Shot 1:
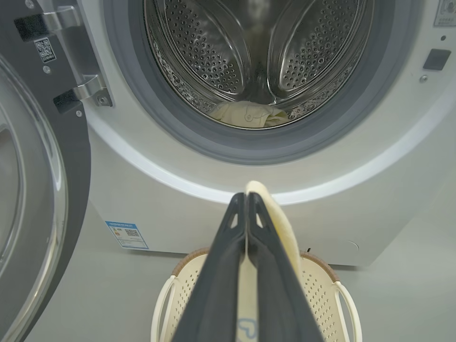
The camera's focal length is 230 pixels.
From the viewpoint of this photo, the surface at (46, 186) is 19.2 cm away.
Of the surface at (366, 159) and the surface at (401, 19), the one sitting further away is the surface at (366, 159).
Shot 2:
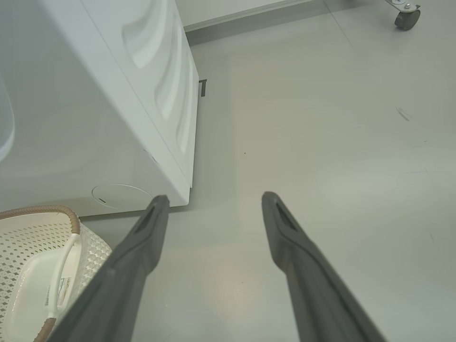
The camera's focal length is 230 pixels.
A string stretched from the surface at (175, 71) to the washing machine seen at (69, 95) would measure 26.7 cm.
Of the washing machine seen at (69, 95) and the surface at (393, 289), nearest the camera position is the washing machine seen at (69, 95).
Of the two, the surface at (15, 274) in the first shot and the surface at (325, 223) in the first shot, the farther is the surface at (325, 223) in the first shot.
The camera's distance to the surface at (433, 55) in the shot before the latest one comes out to 22.3 cm.
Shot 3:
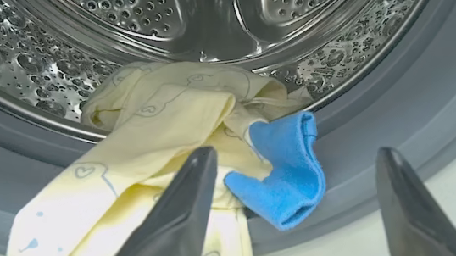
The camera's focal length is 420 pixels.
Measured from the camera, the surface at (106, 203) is 20.2 cm away.
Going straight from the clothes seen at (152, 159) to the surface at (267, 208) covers 7.1 cm.
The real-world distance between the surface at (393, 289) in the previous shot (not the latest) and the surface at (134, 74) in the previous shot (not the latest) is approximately 46.1 cm.
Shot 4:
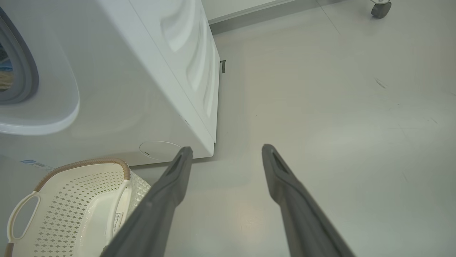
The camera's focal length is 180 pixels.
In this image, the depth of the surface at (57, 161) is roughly 47.9 cm.
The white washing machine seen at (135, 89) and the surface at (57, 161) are 43.8 cm apart.
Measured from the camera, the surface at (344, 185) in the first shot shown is 34.3 cm away.
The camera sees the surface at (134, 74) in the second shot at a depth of 29.2 cm.
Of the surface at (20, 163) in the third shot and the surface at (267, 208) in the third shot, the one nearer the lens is the surface at (267, 208) in the third shot.
